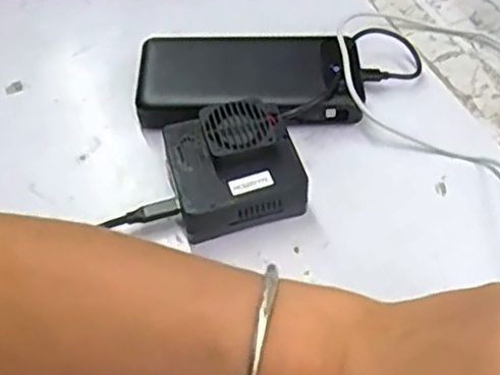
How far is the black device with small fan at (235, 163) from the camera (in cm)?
41.7
